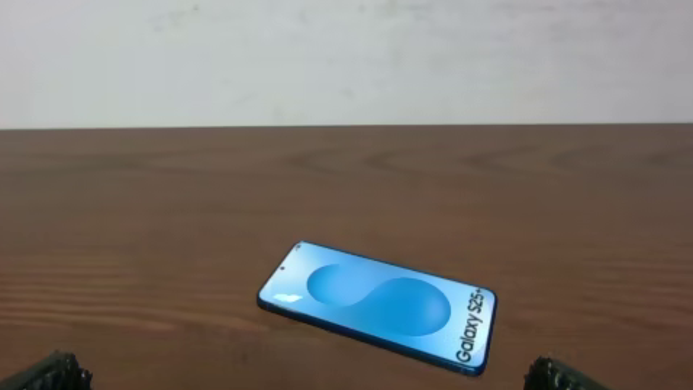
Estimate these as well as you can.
Q: What is the Euclidean distance between the point at (x=36, y=215) and the point at (x=290, y=51) in cm? No need to be exact.
A: 32
Q: Checking: how far is the point at (x=74, y=328) from my camera right now in cm? No need to be exact.
A: 30
Q: Compute the norm of the vector from the point at (x=264, y=151) to the point at (x=593, y=271). Answer in cm. No need to be exact.
A: 35
Q: Compute the depth of the point at (x=593, y=271) in camera coordinates. Answer in cm. No need to be exact.
A: 37
Q: Of the point at (x=97, y=197) and the point at (x=290, y=51), is the latter farther from the camera?
A: Yes.
Q: From where the camera stands, is the point at (x=264, y=151) or the point at (x=213, y=331) closer?
A: point at (x=213, y=331)
Q: Can you tell how far the point at (x=36, y=215) is from the camera in cm? No need to be exact.
A: 42
